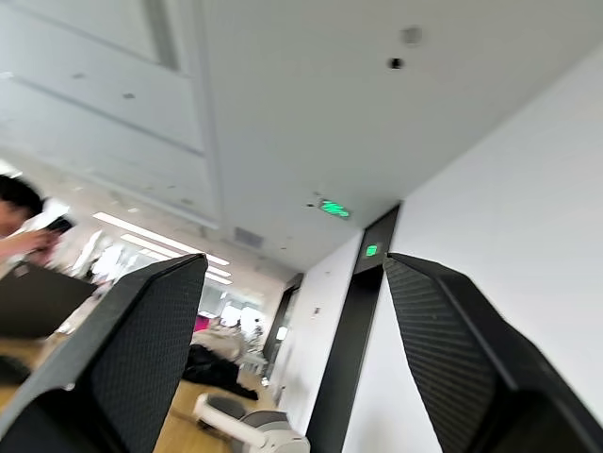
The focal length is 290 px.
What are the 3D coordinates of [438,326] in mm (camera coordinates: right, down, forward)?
(34, 20, 69)

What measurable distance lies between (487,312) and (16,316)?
1.112 m

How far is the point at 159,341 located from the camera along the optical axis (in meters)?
0.072

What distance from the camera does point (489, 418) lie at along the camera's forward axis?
0.054m

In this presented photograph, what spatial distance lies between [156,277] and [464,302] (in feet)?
0.241

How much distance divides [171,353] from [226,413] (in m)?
0.691

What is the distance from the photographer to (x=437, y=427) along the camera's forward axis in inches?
2.84

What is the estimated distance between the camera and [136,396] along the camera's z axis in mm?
64

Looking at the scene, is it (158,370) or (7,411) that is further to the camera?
(158,370)

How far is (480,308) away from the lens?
0.208ft

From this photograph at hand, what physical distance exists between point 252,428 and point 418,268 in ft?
2.112

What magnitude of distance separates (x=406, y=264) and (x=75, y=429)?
0.085 meters

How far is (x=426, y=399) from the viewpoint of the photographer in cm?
7.7

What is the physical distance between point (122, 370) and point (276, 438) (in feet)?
2.086

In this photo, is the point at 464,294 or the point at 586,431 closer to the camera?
the point at 586,431

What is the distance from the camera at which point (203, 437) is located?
0.658 meters

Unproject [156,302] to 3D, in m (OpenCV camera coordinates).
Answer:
(-0.035, 0.014, 0.070)

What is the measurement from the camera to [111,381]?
5.7 centimetres

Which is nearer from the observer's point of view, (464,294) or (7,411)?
(7,411)

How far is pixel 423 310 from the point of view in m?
0.076

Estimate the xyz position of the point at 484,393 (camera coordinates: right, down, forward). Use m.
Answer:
(0.035, 0.028, 0.055)
